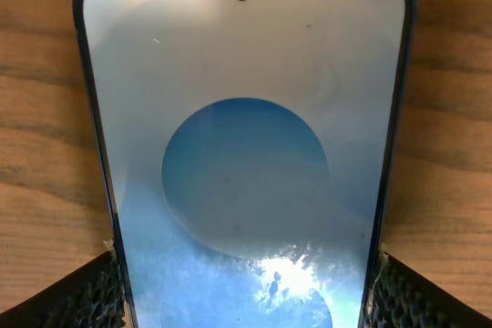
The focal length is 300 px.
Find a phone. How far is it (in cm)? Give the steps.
Location: (243, 164)
Edges: (102, 164), (389, 164)
Span in pixels = 389 - 102 = 287 px
Physical span: about 7.2 cm
Depth = focal length * physical span / span in pixels = 300 * 7.2 / 287 = 7.5 cm
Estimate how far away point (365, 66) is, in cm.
6.5
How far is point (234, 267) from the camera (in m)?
0.081
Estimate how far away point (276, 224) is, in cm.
7.7
